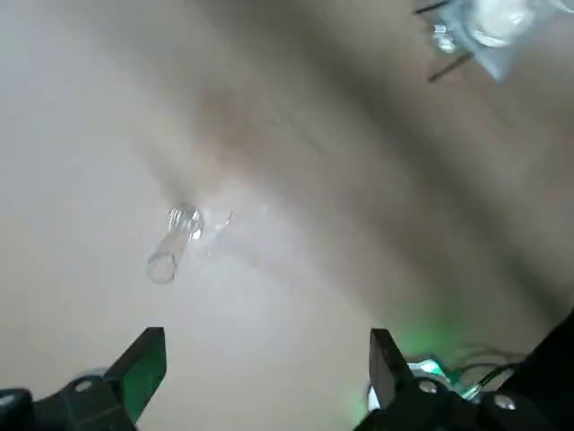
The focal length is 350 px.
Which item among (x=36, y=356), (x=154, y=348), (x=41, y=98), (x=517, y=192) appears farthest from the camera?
(x=517, y=192)

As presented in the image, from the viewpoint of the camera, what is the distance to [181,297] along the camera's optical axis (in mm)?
597

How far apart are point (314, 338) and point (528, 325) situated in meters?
0.481

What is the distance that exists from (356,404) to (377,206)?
403 mm

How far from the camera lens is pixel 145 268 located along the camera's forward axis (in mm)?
577

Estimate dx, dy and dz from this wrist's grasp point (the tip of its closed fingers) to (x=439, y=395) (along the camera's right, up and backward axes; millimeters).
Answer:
(48, 4, 65)

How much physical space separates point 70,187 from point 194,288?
0.251 metres

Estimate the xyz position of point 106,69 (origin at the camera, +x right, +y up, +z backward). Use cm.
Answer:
(-27.3, 22.6, -51.6)

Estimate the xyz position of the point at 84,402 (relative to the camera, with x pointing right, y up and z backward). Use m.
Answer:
(-0.053, -0.047, -0.089)

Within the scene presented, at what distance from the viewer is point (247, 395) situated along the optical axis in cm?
65.2

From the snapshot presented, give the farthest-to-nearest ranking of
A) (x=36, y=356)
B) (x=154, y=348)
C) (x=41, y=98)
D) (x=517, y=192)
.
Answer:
(x=517, y=192), (x=36, y=356), (x=41, y=98), (x=154, y=348)

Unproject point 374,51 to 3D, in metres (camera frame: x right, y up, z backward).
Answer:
(0.145, 0.286, -0.585)

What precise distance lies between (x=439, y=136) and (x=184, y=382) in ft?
2.116

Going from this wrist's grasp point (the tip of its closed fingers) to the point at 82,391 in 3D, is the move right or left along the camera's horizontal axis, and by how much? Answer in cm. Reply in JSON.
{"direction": "left", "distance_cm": 4.8}

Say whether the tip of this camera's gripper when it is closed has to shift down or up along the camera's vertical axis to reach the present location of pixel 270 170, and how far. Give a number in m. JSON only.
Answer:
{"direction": "up", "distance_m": 0.135}

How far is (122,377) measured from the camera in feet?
0.349

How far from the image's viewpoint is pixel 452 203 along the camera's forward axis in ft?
2.174

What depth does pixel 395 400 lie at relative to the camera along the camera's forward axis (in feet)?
0.304

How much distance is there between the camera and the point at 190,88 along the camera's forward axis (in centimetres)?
54.2

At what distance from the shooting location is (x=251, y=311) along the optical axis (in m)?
0.625

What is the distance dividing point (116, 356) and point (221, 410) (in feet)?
0.712

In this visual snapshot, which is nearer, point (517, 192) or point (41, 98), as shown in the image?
point (41, 98)

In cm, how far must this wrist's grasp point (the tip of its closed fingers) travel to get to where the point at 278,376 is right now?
55.8

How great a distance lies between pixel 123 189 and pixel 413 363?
641mm

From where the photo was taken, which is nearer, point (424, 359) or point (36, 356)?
point (36, 356)

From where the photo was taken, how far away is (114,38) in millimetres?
511
